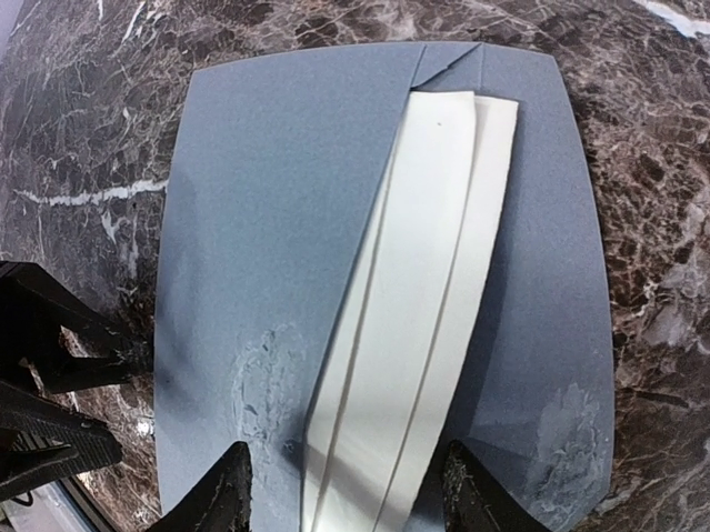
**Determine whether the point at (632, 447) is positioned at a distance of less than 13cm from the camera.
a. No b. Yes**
b. Yes

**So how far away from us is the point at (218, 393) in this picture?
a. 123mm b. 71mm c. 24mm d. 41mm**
a. 123mm

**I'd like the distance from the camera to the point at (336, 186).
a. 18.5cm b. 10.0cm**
b. 10.0cm

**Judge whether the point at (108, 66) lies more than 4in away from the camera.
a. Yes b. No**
a. Yes

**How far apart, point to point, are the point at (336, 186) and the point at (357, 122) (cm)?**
1.8cm

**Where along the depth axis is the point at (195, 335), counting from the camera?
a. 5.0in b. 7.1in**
a. 5.0in

